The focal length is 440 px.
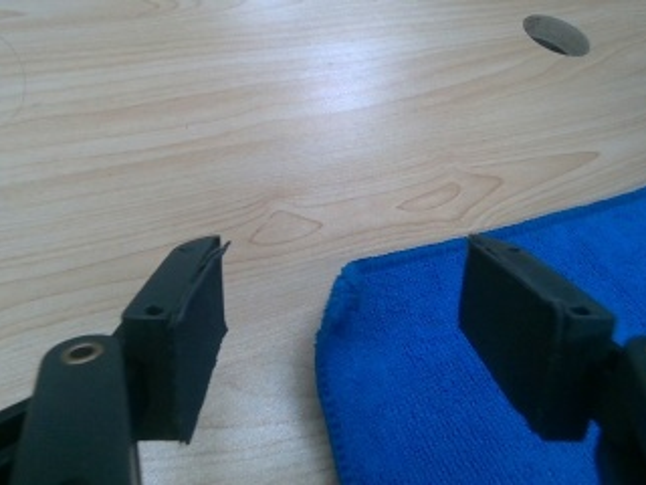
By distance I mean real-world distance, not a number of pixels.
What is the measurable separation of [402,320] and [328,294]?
29mm

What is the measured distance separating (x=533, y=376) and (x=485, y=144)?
180 mm

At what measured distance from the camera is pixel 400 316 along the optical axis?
0.164m

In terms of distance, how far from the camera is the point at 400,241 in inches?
7.40

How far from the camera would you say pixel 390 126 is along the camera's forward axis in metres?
0.228

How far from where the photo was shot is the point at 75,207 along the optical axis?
0.165 metres

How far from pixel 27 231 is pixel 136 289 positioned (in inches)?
1.89

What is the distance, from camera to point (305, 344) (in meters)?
0.154

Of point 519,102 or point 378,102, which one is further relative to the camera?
point 519,102

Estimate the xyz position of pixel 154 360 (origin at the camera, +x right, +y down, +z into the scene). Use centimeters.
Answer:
(-2.7, 1.9, 6.8)

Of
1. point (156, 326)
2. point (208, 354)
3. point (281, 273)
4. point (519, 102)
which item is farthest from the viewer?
point (519, 102)

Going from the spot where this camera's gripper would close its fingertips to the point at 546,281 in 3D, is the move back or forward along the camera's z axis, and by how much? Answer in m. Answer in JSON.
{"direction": "back", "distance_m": 0.031}

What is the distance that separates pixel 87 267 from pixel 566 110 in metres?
0.271

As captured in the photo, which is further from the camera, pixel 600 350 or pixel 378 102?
pixel 378 102

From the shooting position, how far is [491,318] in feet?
0.308

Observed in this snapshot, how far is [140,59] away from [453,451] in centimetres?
22.4

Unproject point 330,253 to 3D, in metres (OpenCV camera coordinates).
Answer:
(0.003, 0.004, 0.177)

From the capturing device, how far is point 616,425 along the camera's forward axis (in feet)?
0.223

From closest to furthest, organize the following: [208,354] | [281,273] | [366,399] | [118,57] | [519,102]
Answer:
[208,354], [366,399], [281,273], [118,57], [519,102]

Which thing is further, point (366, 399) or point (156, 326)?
point (366, 399)

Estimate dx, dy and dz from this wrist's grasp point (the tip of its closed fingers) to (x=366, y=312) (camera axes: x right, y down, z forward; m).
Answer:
(0.013, 0.018, 0.047)

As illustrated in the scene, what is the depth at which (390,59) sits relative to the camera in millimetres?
261

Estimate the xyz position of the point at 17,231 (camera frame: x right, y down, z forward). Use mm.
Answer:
(-113, -4, 154)

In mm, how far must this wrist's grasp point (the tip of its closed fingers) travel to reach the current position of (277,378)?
53

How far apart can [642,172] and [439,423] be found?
0.196 metres

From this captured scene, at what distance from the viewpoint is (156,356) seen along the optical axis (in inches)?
2.67

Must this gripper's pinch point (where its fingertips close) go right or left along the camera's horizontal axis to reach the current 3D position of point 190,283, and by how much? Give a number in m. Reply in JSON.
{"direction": "left", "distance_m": 0.027}
